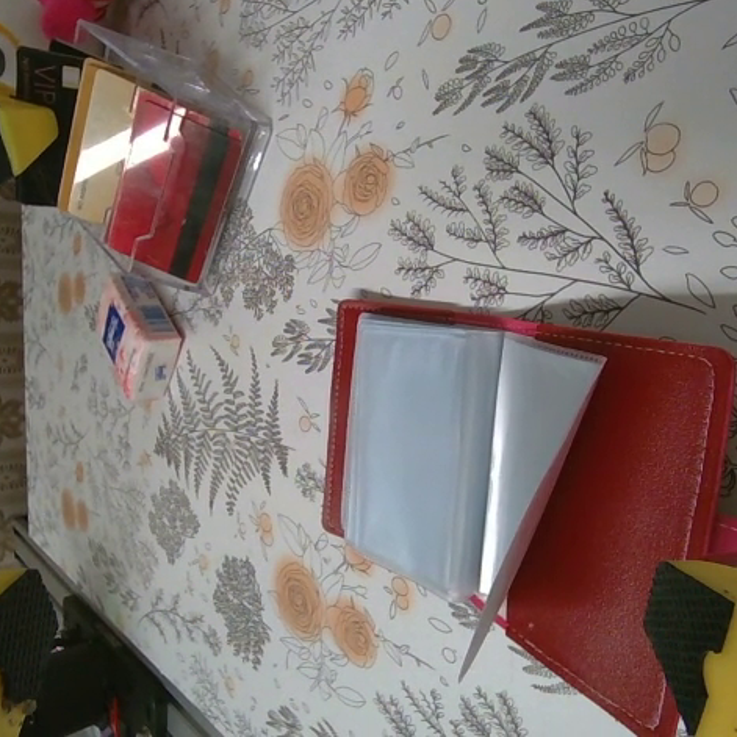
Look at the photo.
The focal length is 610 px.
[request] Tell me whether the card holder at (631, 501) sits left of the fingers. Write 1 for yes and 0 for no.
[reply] 0
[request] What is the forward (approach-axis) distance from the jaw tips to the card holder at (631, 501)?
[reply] approx. 5.6 centimetres
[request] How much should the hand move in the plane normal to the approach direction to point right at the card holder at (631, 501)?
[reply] right by 7.3 centimetres / down by 2.7 centimetres
